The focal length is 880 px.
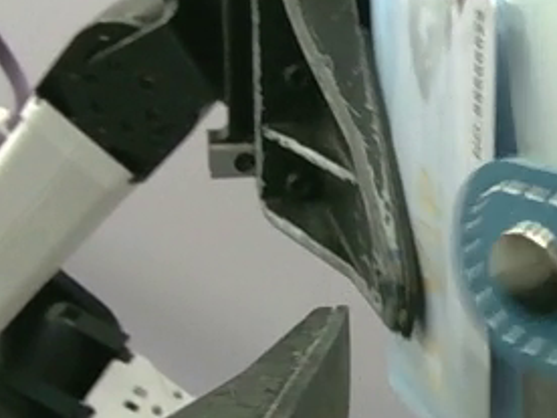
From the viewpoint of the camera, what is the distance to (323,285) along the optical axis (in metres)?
0.80

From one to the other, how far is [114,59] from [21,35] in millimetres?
414

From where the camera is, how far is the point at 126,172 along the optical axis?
0.39 metres

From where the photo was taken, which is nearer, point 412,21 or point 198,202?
point 412,21

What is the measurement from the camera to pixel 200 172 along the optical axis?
0.77 m

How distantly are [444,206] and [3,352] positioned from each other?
0.39m

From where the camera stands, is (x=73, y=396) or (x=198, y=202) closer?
(x=73, y=396)

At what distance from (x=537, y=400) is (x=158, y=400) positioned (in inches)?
16.87

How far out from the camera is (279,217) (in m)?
0.24

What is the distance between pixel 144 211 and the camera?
0.78 m

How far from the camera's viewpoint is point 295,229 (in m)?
0.23

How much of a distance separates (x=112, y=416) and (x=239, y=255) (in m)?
0.30

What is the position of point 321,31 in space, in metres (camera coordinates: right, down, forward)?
(0.010, -0.041, 0.203)

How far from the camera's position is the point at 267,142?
23.8 cm

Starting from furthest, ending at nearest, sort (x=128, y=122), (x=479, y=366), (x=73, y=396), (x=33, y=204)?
(x=73, y=396), (x=33, y=204), (x=128, y=122), (x=479, y=366)

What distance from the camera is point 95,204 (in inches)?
15.99

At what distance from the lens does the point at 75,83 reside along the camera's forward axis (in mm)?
358

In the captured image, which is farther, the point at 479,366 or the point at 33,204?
the point at 33,204

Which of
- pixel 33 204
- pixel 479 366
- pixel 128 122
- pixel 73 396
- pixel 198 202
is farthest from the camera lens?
pixel 198 202

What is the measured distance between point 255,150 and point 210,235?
548 millimetres

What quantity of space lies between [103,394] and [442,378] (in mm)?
380

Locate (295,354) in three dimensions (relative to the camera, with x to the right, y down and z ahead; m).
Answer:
(0.003, 0.019, 0.115)

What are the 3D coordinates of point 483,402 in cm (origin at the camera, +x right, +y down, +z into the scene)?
(3.5, 3.3, 14.6)
